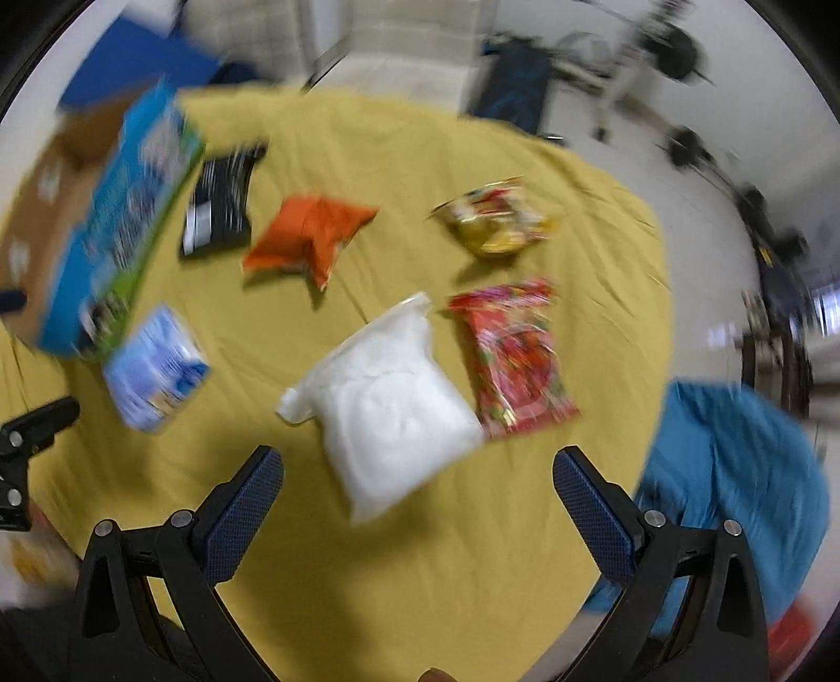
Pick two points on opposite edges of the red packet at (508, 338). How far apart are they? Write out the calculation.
Actual span ≈ 11.8 cm
Opposite edges: (497, 285), (528, 431)
Span in pixels = √((528 - 497)² + (431 - 285)²) = 149 px
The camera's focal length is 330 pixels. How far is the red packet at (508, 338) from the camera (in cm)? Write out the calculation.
Distance from the camera = focal length × actual span / span in pixels = 330 × 11.8 / 149 = 26.1 cm
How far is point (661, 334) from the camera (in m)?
0.26
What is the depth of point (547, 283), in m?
0.26
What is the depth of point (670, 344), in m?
0.26
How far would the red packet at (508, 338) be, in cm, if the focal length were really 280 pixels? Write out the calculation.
Distance from the camera = focal length × actual span / span in pixels = 280 × 11.8 / 149 = 22.2 cm
